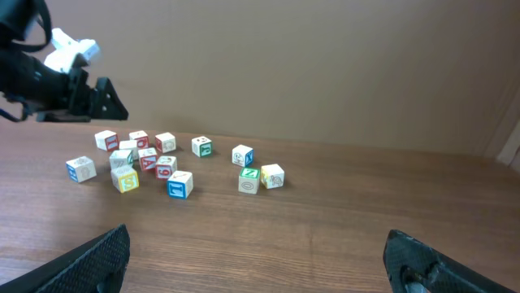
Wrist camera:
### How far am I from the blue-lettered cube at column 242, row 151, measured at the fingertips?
~41.6 cm

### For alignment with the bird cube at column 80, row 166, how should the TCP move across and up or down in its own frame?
left 29.1 cm / down 13.6 cm

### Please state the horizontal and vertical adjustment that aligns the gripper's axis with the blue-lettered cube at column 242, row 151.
left 3.2 cm / down 15.1 cm

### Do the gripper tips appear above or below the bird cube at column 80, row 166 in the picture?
below

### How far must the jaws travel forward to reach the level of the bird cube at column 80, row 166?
~30.0 cm

